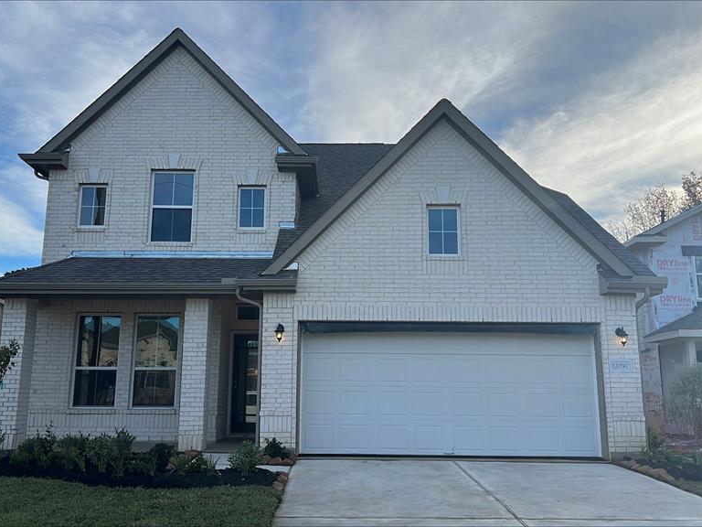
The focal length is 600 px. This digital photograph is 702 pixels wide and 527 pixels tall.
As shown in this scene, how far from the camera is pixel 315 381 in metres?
11.0

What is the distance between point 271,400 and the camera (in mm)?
10607

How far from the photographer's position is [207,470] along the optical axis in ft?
27.3

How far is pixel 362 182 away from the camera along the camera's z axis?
1134 cm

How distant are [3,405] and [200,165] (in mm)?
6239

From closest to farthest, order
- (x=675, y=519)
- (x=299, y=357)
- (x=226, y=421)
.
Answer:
(x=675, y=519), (x=299, y=357), (x=226, y=421)

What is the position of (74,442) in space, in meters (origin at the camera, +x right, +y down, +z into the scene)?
(-4.31, 2.79, 9.22)

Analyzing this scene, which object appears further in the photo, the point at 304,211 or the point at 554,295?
the point at 304,211

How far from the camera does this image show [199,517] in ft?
20.9

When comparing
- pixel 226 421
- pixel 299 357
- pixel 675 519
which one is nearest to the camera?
pixel 675 519

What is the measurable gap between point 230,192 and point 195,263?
187 cm

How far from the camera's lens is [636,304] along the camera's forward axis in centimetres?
1118

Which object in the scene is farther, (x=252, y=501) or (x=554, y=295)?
(x=554, y=295)

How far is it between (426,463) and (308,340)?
2.98m

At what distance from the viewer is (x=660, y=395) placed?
17.1 m

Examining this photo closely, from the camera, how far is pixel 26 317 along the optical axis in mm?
11572

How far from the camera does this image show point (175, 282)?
1105cm

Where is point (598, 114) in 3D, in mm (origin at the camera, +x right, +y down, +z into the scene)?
(6614, -3981, 16312)

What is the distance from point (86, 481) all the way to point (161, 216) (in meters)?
6.52

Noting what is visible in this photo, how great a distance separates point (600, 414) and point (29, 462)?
31.1 ft

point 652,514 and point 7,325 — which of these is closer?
point 652,514

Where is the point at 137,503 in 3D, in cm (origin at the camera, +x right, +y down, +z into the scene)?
(-249, 280, 692)

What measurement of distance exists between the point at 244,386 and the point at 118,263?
3.83 m
